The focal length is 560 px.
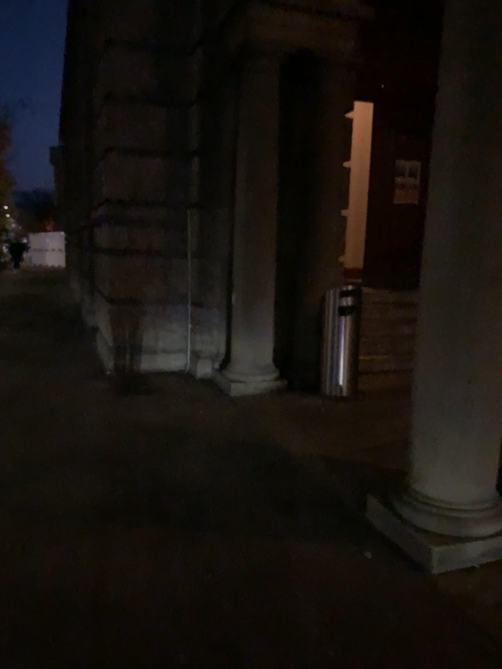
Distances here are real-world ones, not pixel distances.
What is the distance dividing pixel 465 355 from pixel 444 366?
0.11 metres

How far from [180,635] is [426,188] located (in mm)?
2123

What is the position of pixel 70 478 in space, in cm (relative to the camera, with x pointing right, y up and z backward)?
(-107, -90, -334)

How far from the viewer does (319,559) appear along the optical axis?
2537 mm

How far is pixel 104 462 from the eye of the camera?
3.58 m

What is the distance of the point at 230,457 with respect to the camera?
146 inches

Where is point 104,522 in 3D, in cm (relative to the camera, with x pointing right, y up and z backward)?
(-73, -99, -283)

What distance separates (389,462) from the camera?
12.1 feet

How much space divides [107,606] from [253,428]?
2.23m

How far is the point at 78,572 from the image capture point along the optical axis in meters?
2.40

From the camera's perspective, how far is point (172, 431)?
422cm

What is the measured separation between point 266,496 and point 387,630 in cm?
116

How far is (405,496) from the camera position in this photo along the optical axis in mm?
2736

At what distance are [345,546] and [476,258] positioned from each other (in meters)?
1.45

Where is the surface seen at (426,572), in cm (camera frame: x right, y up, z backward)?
(77, -107, -244)

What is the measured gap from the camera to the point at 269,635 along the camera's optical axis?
205 cm

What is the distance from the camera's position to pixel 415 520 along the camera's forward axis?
2.63m
